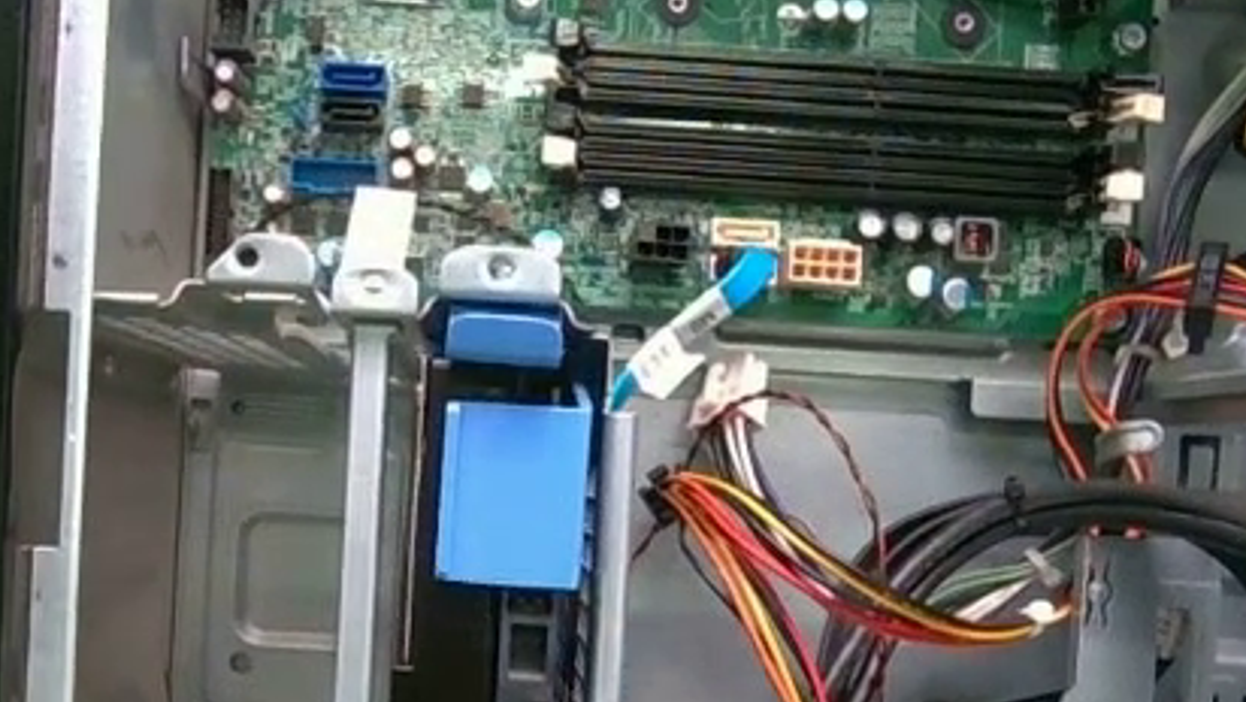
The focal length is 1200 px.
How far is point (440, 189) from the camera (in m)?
0.31
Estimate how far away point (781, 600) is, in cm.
28.8
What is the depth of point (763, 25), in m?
0.31
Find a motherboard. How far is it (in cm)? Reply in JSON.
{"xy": [618, 1], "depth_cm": 31.1}
